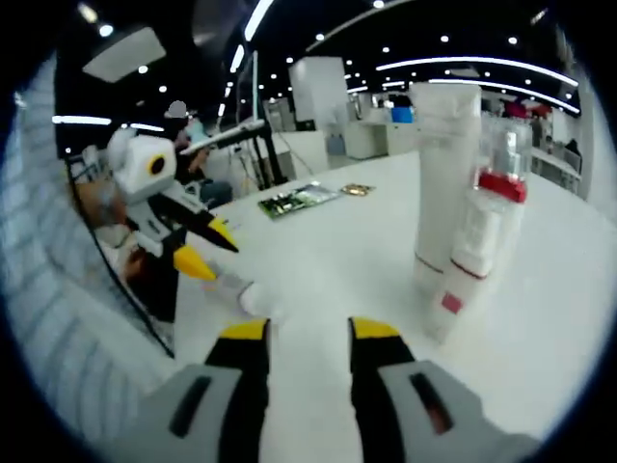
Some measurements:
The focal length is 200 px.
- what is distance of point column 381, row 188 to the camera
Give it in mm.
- 420 mm
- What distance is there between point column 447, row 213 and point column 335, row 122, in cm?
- 434.4 cm
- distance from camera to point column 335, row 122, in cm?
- 382.6 cm
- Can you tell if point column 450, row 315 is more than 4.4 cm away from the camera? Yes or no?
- yes
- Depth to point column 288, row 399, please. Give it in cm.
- 11.2 cm
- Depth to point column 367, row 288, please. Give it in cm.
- 19.8 cm
